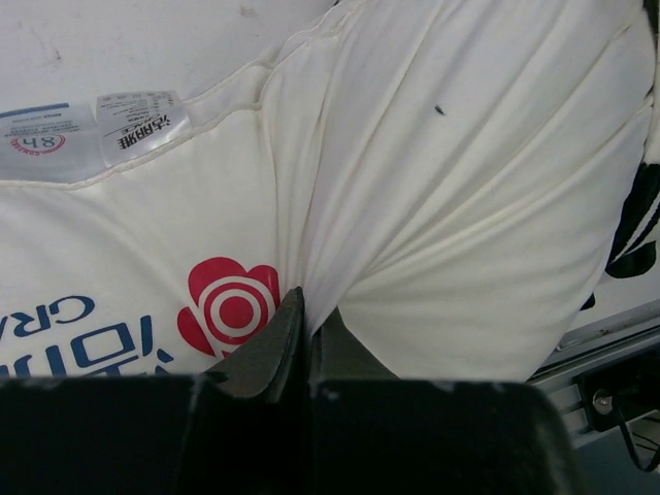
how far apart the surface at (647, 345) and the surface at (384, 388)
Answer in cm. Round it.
62
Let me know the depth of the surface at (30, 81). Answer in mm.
381
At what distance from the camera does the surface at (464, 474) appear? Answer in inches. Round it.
1
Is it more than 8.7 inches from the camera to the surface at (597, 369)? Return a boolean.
true
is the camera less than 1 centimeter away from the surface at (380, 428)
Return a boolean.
false
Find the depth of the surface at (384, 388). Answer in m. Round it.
0.03
